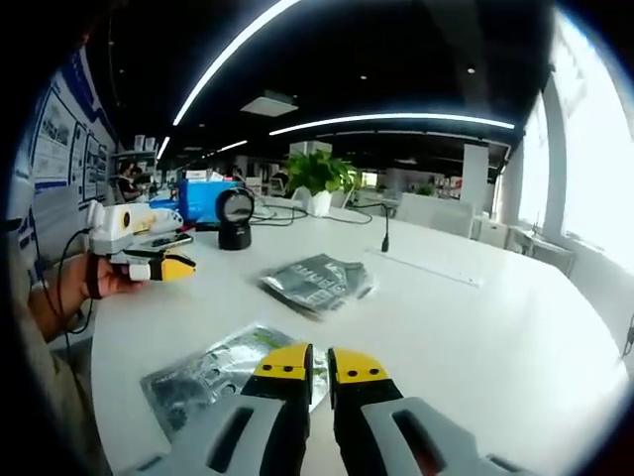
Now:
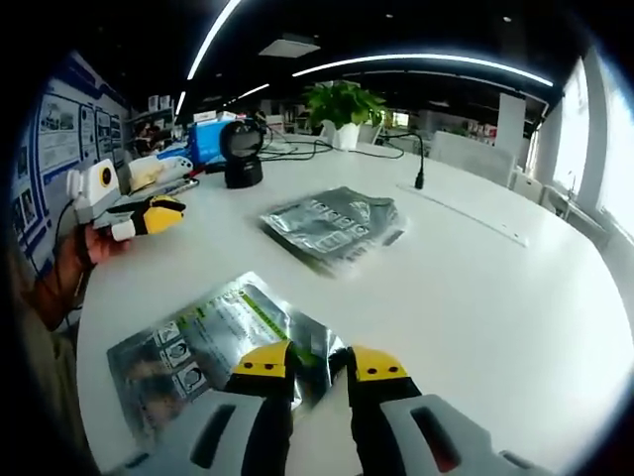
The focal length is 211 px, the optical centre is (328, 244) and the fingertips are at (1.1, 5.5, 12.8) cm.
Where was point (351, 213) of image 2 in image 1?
[330, 276]
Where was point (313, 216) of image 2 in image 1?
[301, 278]
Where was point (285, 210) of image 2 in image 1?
[278, 273]
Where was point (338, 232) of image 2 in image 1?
[322, 290]
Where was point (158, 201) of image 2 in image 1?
[171, 255]
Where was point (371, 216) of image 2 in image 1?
[347, 277]
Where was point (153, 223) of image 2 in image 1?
[168, 272]
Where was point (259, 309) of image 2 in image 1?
[271, 345]
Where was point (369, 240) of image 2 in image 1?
[347, 295]
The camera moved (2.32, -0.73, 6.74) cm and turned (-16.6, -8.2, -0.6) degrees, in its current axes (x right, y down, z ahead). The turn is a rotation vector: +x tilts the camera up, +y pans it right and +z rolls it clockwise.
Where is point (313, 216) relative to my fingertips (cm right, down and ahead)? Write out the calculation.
Same point in image 1: (301, 278)
Lens distortion: small
Corrected for the turn = (301, 278) rotated by (16.6, 8.2, 0.6) degrees = (332, 216)
Disparity in x = 332 - 313 = 19 px
Pixels from centre = 332 - 328 = 4 px
Depth = (focal length × move right - pixels from centre × move ahead) / disparity = (211 × 2.32 - 4 × 6.74) / 19 = (489.52 - 26.96) / 19 = 462.56 / 19 = 24.3 cm
Right of the camera = (x - centre x) × depth / focal length = (313 - 328) × 24.3 / 211 = -1.7 cm
Down from the camera = (y - centre y) × depth / focal length = (216 - 244) × 24.3 / 211 = -3.2 cm
From the fingertips = (right, down, depth) - fingertips = (-1.7, -3.2, 24.3) - (1.1, 5.5, 12.8) = (-2.8, -8.7, 11.5) cm
Between the fingers? no
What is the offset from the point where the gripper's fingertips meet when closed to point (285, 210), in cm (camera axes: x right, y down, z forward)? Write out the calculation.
Same point in image 1: (278, 273)
Lens distortion: small
Corrected for the turn = (278, 273) rotated by (16.6, 8.2, 0.6) degrees = (309, 211)
Disparity in x = 309 - 285 = 24 px
Pixels from centre = 309 - 328 = -19 px
Depth = (focal length × move right - pixels from centre × move ahead) / disparity = (211 × 2.32 - (-19) × 6.74) / 24 = (489.52 - (-128.06)) / 24 = 617.58 / 24 = 25.7 cm
Right of the camera ≈ -5.4 cm
Down from the camera ≈ -4.3 cm
From the fingertips = (right, down, depth) - fingertips = (-5.4, -4.3, 25.7) - (1.1, 5.5, 12.8) = (-6.5, -9.8, 12.9) cm
Between the fingers? no
